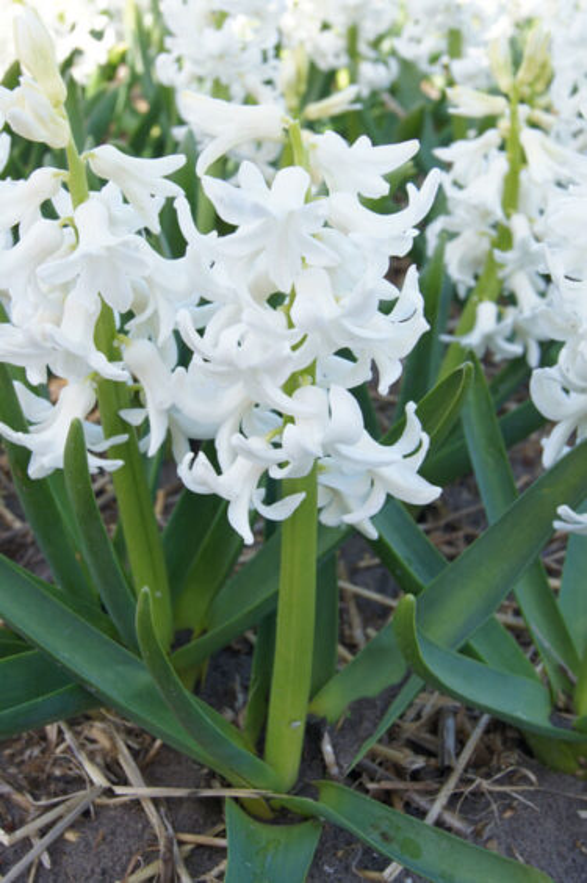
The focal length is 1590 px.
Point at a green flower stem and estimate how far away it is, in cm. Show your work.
Location: (132, 459)
Opposite edges: (71, 140), (165, 642)
Apparent size = sqrt((165 - 71)^2 + (642 - 140)^2) = 511 px
Actual size ≈ 16.9 cm
Distance from the camera = focal length * actual size / apparent size = 1590 * 16.9 / 511 = 52.6 cm
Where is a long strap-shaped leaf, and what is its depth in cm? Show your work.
Location: (496, 504)
Opposite edges: (475, 360), (565, 686)
Apparent size = sqrt((565 - 475)^2 + (686 - 360)^2) = 338 px
Actual size ≈ 12.1 cm
Distance from the camera = focal length * actual size / apparent size = 1590 * 12.1 / 338 = 56.9 cm
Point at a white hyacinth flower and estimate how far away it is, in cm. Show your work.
Location: (273, 221)
Opposite edges: (205, 177), (331, 265)
Apparent size = sqrt((331 - 205)^2 + (265 - 177)^2) = 154 px
Actual size ≈ 4.0 cm
Distance from the camera = focal length * actual size / apparent size = 1590 * 4.0 / 154 = 41.3 cm
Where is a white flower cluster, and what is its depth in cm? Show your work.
Location: (307, 334)
Opposite edges: (285, 515), (326, 133)
Apparent size = sqrt((326 - 285)^2 + (515 - 133)^2) = 384 px
Actual size ≈ 10.4 cm
Distance from the camera = focal length * actual size / apparent size = 1590 * 10.4 / 384 = 43.1 cm
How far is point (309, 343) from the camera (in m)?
0.43
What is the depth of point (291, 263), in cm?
41.9
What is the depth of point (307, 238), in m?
0.41
